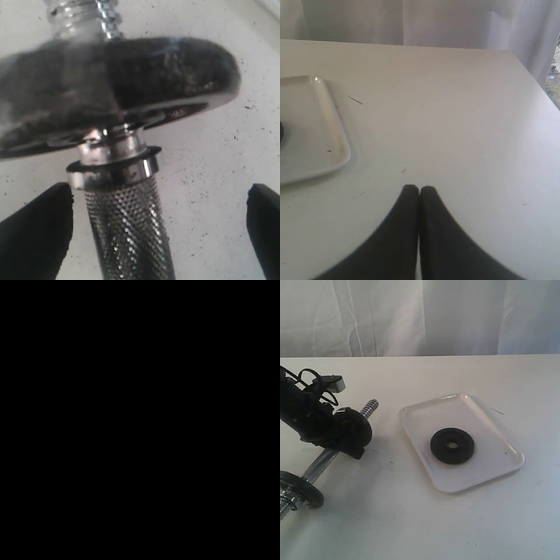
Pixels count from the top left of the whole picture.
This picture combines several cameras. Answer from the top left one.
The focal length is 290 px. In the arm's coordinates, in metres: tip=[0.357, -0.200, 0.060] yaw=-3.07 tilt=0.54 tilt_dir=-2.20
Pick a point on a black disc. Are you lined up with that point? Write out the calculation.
Black disc: pixel (147, 70)
Spot straight below the gripper: (136, 189)
Error right in the picture ≈ -0.027 m (measured parallel to the ground, though from here the point appears right of the landing spot)
Error up in the picture ≈ 0.040 m
Picture right, in the arm's axes = (cos(yaw), sin(yaw)) = (cos(-3.07), sin(-3.07)) = (-0.997, -0.072)
Picture up, in the arm's axes = (-sin(yaw), cos(yaw)) = (0.072, -0.997)
Move = error right * picture right + error up * picture up = -0.027 * (-0.997, -0.072) + 0.040 * (0.072, -0.997) = (0.030, -0.038) m
Goal = tip + move = (0.357, -0.200) + (0.030, -0.038) = (0.387, -0.238) m
Distance to move = sqrt(0.030^2 + (-0.038)^2) = 0.048 m
Lined up (within 0.02 m)? 0.048 >= 0.02, so no
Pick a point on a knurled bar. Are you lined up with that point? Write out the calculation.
Knurled bar: pixel (130, 234)
Spot straight below the gripper: (136, 189)
Error right in the picture ≈ -0.021 m
Error up in the picture ≈ -0.001 m
Picture right, in the arm's axes = (cos(yaw), sin(yaw)) = (cos(-3.07), sin(-3.07)) = (-0.997, -0.072)
Picture up, in the arm's axes = (-sin(yaw), cos(yaw)) = (0.072, -0.997)
Move = error right * picture right + error up * picture up = -0.021 * (-0.997, -0.072) + (-0.001) * (0.072, -0.997) = (0.021, 0.003) m
Goal = tip + move = (0.357, -0.200) + (0.021, 0.003) = (0.378, -0.197) m
Distance to move = sqrt(0.021^2 + 0.003^2) = 0.021 m
Lined up (within 0.02 m)? 0.021 >= 0.02, so no
